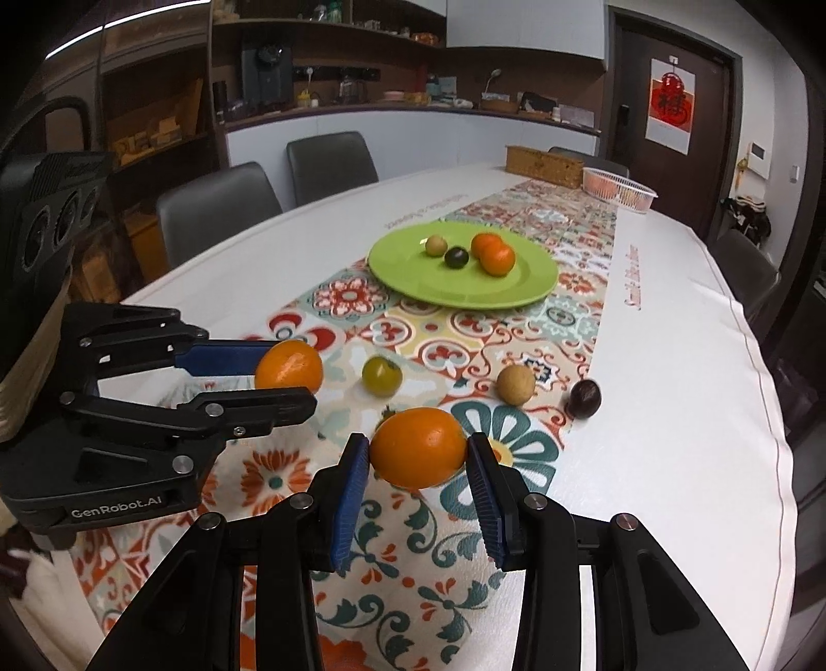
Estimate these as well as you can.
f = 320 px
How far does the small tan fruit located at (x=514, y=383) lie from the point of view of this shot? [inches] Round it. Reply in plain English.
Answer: Measured from the camera, the small tan fruit located at (x=514, y=383) is 8in away.
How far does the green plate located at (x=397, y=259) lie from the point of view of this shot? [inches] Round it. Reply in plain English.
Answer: Measured from the camera, the green plate located at (x=397, y=259) is 14in away.
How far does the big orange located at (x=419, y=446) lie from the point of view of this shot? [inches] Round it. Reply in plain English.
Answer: Measured from the camera, the big orange located at (x=419, y=446) is 4in away.
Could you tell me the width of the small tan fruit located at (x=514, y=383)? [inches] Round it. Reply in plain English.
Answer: A gripper closing on the small tan fruit located at (x=514, y=383) needs an opening of about 1in.
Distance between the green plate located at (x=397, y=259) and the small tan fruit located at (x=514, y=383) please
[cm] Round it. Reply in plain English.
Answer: Going straight from the green plate located at (x=397, y=259) to the small tan fruit located at (x=514, y=383) covers 22cm.
